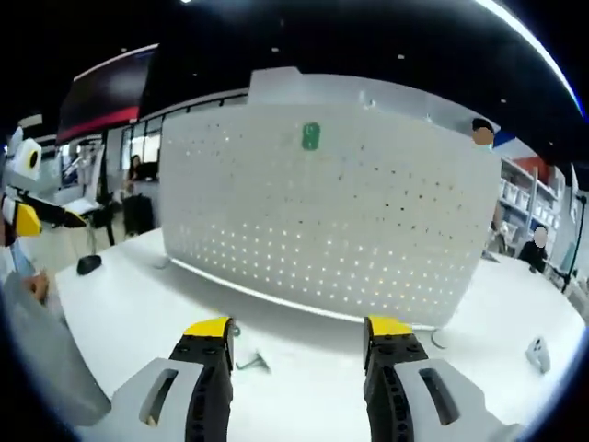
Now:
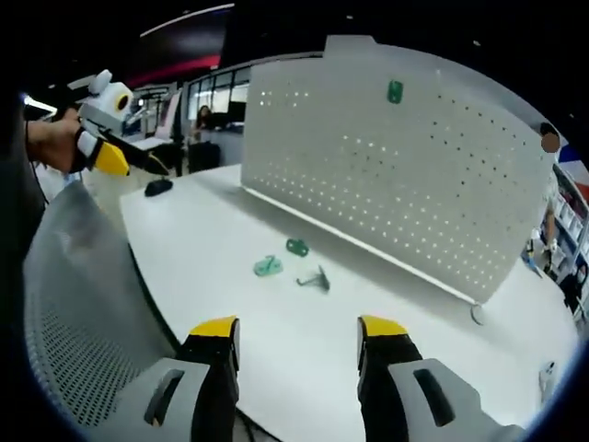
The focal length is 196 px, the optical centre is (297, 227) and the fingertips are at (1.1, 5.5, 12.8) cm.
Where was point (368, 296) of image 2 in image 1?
[313, 361]
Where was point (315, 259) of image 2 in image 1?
[249, 337]
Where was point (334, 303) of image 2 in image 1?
[278, 381]
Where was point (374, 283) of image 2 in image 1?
[312, 346]
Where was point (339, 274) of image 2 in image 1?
[276, 348]
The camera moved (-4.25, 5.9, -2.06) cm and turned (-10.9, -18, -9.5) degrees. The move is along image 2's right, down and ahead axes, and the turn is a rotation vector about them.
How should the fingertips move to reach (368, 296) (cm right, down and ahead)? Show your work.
In image 1: (313, 361)
Lens distortion: too large to triangulate
Estimated depth ≈ 28.2 cm
Right of the camera ≈ 11.2 cm
Down from the camera ≈ 10.8 cm
Offset = (right, down, depth) - fingertips = (11.2, 10.8, 28.2) - (1.1, 5.5, 12.8) = (10.1, 5.3, 15.4) cm
Between the fingers? no
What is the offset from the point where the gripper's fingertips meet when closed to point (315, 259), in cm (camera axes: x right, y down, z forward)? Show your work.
In image 1: (249, 337)
Lens distortion: too large to triangulate
Estimated depth ≈ 34.3 cm
Right of the camera = (x - centre x) * depth / focal length = (315 - 297) * 34.3 / 196 = 3.1 cm
Down from the camera = (y - centre y) * depth / focal length = (259 - 227) * 34.3 / 196 = 5.6 cm
Offset = (right, down, depth) - fingertips = (3.1, 5.6, 34.3) - (1.1, 5.5, 12.8) = (2.0, 0.1, 21.5) cm
Between the fingers? no
